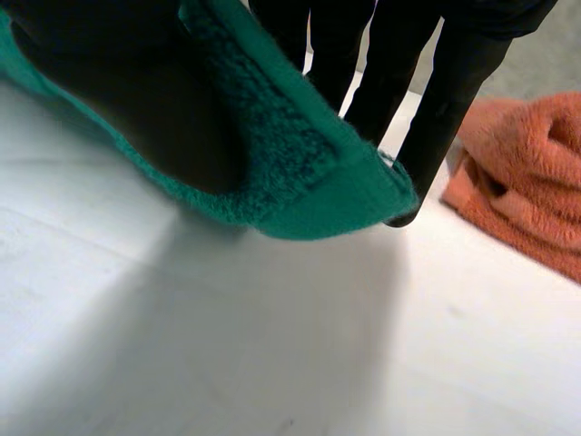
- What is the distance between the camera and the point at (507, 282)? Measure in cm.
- around 19.0 centimeters
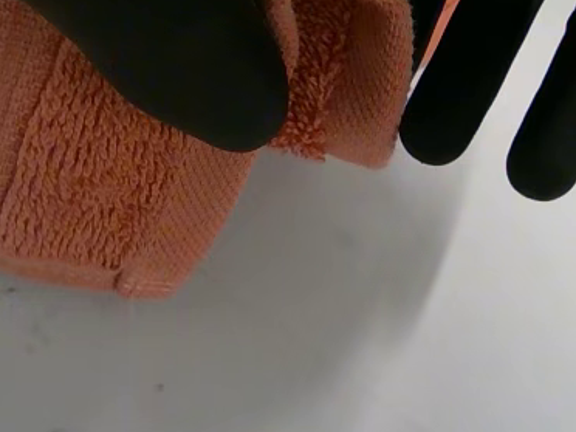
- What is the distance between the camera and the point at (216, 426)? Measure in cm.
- around 14.6 centimeters
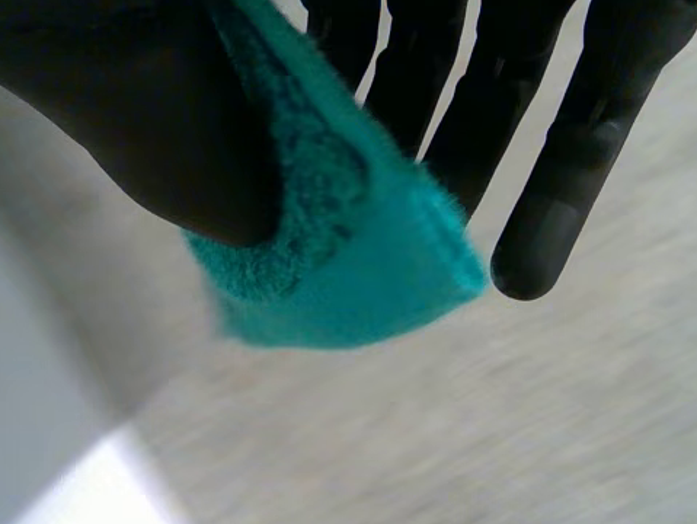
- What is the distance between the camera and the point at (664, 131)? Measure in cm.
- around 52.9 centimeters
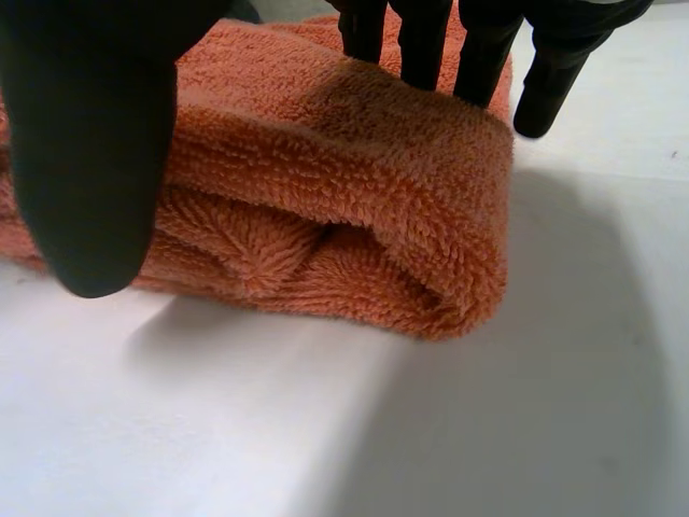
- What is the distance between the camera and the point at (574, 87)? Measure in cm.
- around 25.3 centimeters
